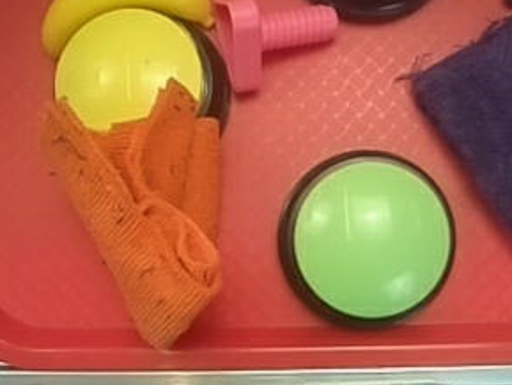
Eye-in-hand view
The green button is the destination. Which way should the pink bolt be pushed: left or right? right
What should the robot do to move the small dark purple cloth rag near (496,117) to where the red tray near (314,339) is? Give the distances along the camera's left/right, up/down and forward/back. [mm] left: 88 mm / down: 109 mm / forward: 9 mm
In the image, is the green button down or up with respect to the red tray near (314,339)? up
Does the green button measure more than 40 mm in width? yes
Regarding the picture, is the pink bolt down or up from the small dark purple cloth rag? up
